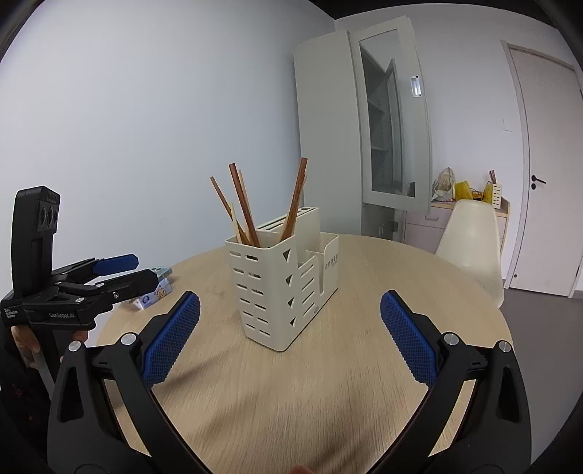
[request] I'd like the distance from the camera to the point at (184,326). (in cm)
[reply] Around 8.6cm
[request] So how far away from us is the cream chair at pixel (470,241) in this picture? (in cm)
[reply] Around 92.9cm
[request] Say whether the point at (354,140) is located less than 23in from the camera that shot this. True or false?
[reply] False
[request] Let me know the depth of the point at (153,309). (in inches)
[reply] Around 16.0in
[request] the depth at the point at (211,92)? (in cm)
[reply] Around 87.9cm
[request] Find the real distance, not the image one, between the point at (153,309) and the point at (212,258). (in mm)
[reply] Around 281mm
